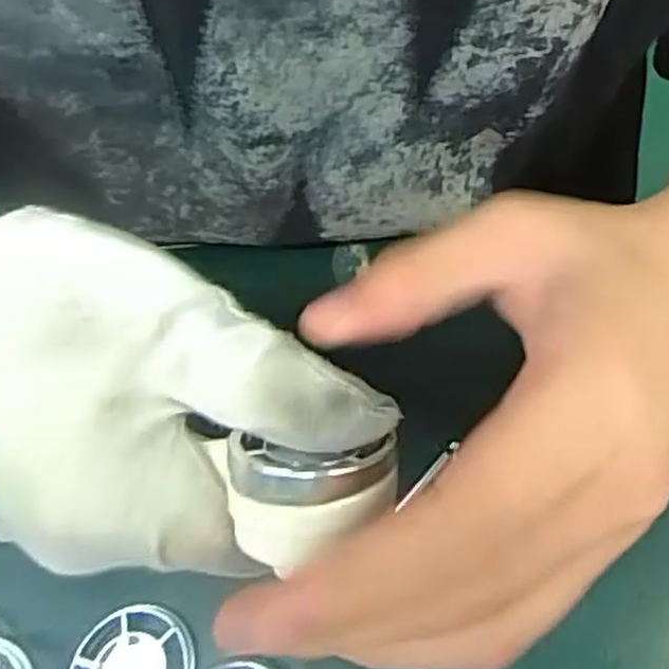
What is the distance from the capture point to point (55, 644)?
29.3 cm

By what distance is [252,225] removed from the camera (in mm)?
308

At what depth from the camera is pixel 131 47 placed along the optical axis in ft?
0.754

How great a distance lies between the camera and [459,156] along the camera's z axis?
0.988 feet

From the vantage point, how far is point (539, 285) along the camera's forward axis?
17.6 cm

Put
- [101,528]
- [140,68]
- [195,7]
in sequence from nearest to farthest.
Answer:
[101,528] < [195,7] < [140,68]

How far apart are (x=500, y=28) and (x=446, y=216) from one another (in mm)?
100

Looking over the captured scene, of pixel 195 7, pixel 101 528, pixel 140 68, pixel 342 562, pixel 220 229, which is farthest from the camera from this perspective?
pixel 220 229

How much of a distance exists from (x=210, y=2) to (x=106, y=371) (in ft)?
0.359

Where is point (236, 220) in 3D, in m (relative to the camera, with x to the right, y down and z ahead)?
(-0.039, -0.048, 0.305)

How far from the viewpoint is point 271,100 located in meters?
0.248

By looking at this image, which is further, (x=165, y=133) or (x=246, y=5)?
(x=165, y=133)

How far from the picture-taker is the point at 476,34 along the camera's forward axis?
23.4 cm

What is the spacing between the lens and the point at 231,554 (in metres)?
0.188

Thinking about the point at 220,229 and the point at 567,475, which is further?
the point at 220,229

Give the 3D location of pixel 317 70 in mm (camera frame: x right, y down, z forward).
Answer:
(-6, -91, 245)

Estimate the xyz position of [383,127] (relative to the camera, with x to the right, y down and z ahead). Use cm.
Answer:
(1.9, -8.0, 27.8)

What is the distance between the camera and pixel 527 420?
15.5 centimetres

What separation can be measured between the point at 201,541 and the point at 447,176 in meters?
0.182

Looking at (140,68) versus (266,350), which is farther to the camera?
(140,68)

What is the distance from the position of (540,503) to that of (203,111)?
16.8 cm
